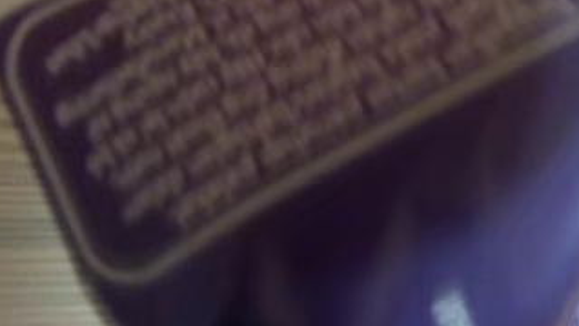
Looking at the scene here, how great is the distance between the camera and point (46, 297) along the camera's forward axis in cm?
15.7

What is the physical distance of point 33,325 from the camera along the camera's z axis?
0.162m

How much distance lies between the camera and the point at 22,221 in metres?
0.143

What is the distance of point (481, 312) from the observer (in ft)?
0.230
